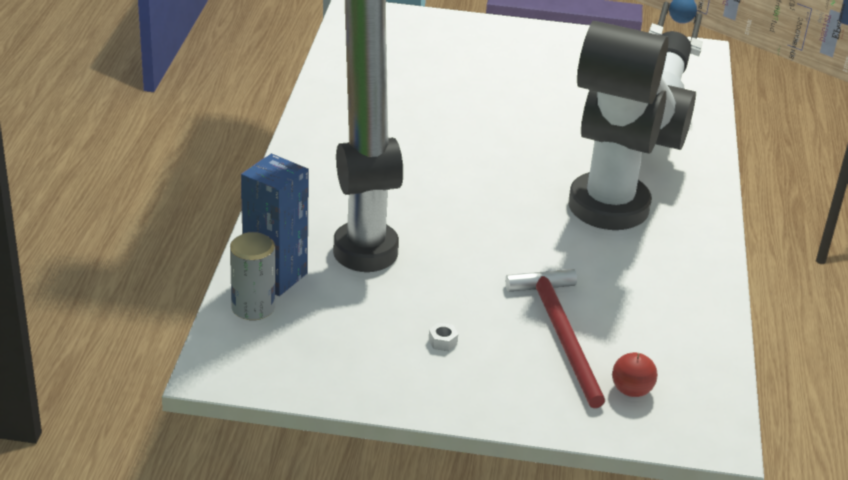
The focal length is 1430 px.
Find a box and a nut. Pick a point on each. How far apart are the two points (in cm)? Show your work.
Box: at (279, 214), depth ≈ 211.3 cm
Nut: at (443, 337), depth ≈ 211.5 cm
Difference in the image plane ≈ 30.3 cm
Depth difference = 211.5 - 211.3 = 0.2 cm
Straight-line distance = √(difference in the image plane² + depth difference²) = √(30.3² + 0.2²) = 30.3 cm
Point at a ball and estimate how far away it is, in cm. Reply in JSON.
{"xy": [683, 10], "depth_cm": 269.6}
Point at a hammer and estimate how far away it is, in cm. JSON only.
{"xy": [561, 323], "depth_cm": 215.2}
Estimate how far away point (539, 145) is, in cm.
260.7
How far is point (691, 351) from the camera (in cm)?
215.4
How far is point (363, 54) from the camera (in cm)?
210.4
